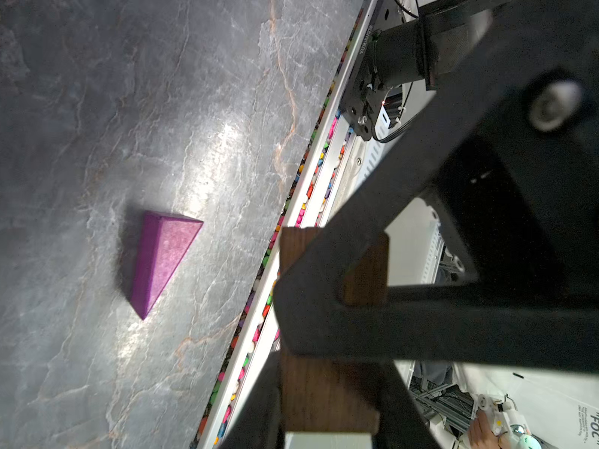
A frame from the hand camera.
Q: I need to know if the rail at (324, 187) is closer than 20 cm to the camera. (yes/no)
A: no
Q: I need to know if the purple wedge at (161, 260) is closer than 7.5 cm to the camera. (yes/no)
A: no
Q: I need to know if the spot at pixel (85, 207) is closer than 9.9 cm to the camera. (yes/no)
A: no
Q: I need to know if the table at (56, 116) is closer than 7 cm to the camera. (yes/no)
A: no
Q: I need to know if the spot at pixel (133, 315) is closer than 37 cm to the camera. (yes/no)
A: yes
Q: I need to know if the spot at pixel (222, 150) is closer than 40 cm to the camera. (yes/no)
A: yes
